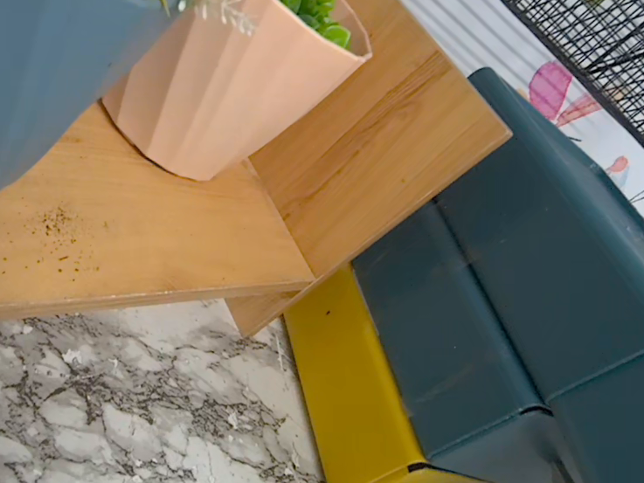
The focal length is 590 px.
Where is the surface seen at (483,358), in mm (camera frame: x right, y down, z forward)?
(83, 59, 375)

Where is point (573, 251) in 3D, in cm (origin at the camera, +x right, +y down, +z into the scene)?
(12.6, 0.2, 36.5)

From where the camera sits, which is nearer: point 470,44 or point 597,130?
point 470,44

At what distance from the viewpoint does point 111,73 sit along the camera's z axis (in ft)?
0.639

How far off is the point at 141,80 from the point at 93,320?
0.140m

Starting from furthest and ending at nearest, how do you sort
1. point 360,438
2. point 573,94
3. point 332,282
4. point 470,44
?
point 573,94 → point 470,44 → point 332,282 → point 360,438

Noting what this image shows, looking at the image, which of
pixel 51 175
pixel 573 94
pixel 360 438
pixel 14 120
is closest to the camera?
pixel 14 120

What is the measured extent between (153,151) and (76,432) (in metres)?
0.151

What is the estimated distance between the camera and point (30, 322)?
0.994 feet

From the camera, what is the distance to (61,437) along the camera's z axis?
0.934 ft

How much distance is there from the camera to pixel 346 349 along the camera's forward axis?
1.441ft

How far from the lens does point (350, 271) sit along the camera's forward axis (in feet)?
1.493

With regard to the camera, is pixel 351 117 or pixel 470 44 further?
pixel 470 44

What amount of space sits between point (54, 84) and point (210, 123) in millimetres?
147

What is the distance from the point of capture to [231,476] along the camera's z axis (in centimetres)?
36.4

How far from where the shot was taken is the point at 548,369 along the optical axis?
356 millimetres

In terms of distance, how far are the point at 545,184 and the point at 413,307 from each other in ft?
0.338

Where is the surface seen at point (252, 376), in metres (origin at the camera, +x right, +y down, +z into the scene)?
(-0.053, 0.090, 0.431)

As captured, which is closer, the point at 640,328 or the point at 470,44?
the point at 640,328

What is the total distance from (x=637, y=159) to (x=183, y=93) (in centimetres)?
60.0

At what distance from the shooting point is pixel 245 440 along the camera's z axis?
0.390 meters

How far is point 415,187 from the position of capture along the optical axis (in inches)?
15.20

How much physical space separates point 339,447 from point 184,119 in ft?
0.762
